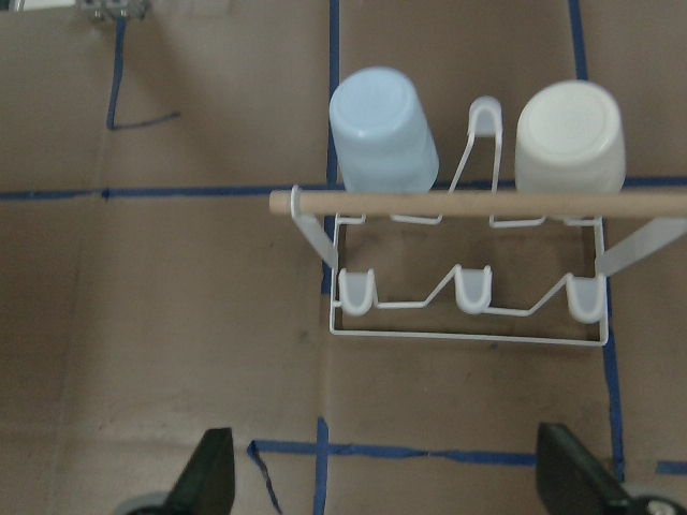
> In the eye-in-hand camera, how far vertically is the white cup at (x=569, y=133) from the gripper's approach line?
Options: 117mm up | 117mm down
117mm up
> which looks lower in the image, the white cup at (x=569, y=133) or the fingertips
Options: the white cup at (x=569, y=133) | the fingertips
the fingertips
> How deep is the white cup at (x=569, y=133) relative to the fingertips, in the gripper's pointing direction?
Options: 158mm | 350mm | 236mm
158mm
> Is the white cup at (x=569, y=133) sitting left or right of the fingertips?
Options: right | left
right
